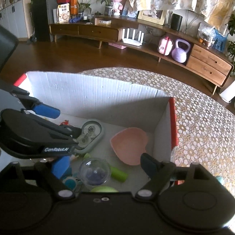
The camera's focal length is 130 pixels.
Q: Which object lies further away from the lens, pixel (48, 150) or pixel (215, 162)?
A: pixel (215, 162)
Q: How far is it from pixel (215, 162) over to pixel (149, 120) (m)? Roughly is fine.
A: roughly 0.21 m
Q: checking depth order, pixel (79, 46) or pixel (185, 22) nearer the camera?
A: pixel (185, 22)
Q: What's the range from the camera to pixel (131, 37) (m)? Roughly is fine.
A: roughly 1.50 m
